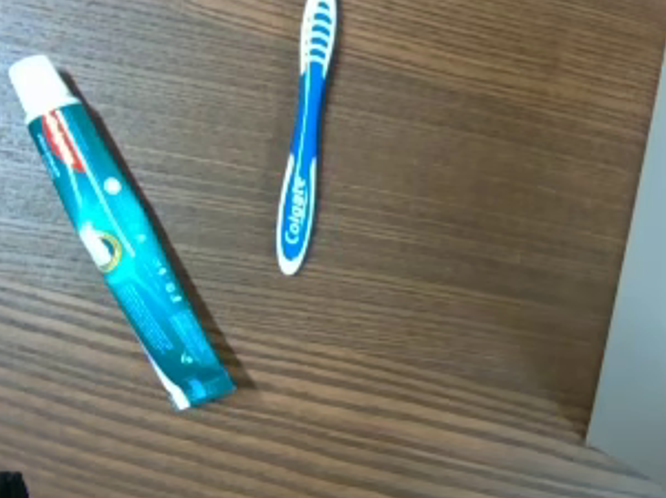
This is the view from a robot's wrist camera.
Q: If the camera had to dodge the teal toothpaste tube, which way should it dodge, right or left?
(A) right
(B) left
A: A
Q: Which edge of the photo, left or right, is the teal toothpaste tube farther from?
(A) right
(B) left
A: A
